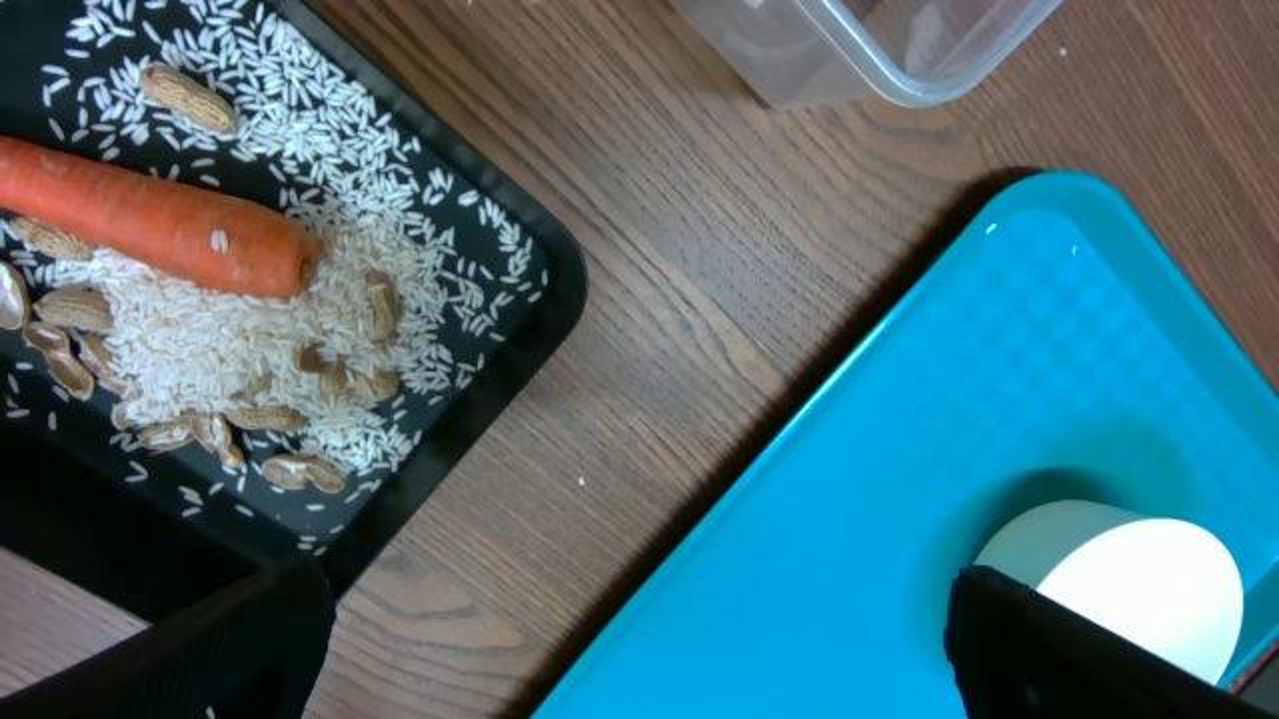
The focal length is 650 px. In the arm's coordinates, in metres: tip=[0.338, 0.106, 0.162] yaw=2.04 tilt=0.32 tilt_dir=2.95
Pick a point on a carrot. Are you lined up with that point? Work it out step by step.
Carrot: pixel (162, 220)
Going straight down, the gripper lands at: (555, 359)
Offset right in the image ≈ -0.120 m
Offset up in the image ≈ 0.052 m
Image right, in the arm's axes = (cos(yaw), sin(yaw)) = (cos(2.04), sin(2.04)) = (-0.452, 0.892)
Image up, in the arm's axes = (-sin(yaw), cos(yaw)) = (-0.892, -0.452)
Move = offset right * image right + offset up * image up = -0.120 * (-0.452, 0.892) + 0.052 * (-0.892, -0.452) = (0.008, -0.131) m
Goal = tip + move = (0.338, 0.106) + (0.008, -0.131) = (0.346, -0.025) m
Length of the move = sqrt(0.008^2 + (-0.131)^2) = 0.131 m
Lined up (within 0.02 m)? 0.131 >= 0.02, so no
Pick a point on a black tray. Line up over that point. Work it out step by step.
Black tray: pixel (90, 526)
Going straight down, the gripper lands at: (555, 359)
Offset right in the image ≈ -0.161 m
Offset up in the image ≈ -0.051 m
Image right, in the arm's axes = (cos(yaw), sin(yaw)) = (cos(2.04), sin(2.04)) = (-0.452, 0.892)
Image up, in the arm's axes = (-sin(yaw), cos(yaw)) = (-0.892, -0.452)
Move = offset right * image right + offset up * image up = -0.161 * (-0.452, 0.892) + (-0.051) * (-0.892, -0.452) = (0.118, -0.121) m
Goal = tip + move = (0.338, 0.106) + (0.118, -0.121) = (0.456, -0.015) m
Length of the move = sqrt(0.118^2 + (-0.121)^2) = 0.169 m
Lined up to begin with (within 0.02 m)? 0.169 >= 0.02, so no
